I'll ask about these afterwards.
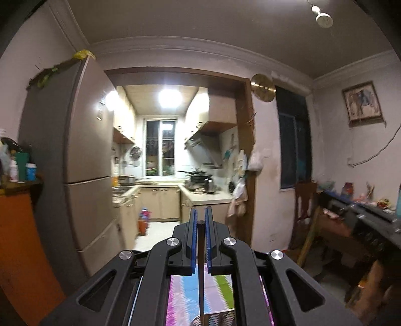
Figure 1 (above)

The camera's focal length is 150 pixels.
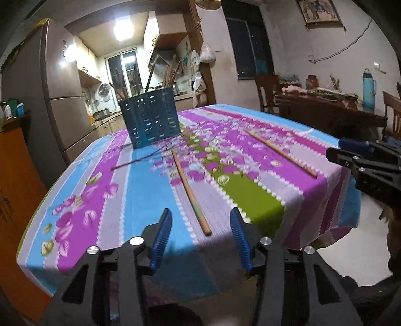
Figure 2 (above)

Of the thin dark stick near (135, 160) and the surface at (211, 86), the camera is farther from the surface at (211, 86).
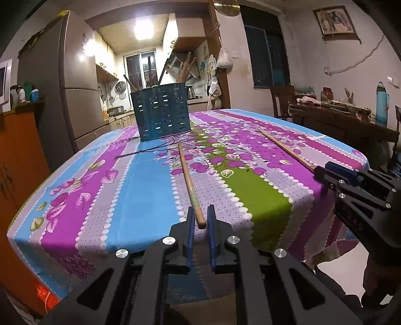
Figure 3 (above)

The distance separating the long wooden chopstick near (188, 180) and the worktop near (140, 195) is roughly 0.06 m.
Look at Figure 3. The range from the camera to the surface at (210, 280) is 0.13 m.
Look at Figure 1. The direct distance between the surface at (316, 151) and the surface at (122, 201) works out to 2.72 m.
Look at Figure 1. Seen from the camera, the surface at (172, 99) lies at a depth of 2.51 m.
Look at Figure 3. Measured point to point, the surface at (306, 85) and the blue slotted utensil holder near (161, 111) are 2.28 m apart.
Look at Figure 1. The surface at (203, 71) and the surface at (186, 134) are 1.89 m apart.
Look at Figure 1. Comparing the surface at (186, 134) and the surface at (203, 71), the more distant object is the surface at (186, 134).
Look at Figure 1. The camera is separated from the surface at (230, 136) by 1.99 m.
